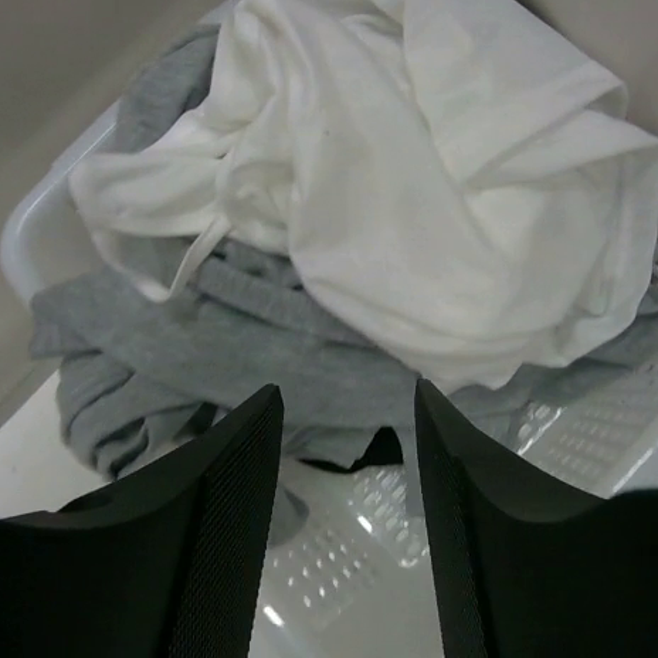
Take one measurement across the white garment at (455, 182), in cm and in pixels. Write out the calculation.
Actual size ≈ 20.8 cm
Opposite edges: (201, 103), (653, 245)
Size in pixels = √((653 − 201)² + (245 − 103)²) = 474 px
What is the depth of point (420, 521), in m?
0.33
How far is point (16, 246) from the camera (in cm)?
32.4
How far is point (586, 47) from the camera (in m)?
0.22
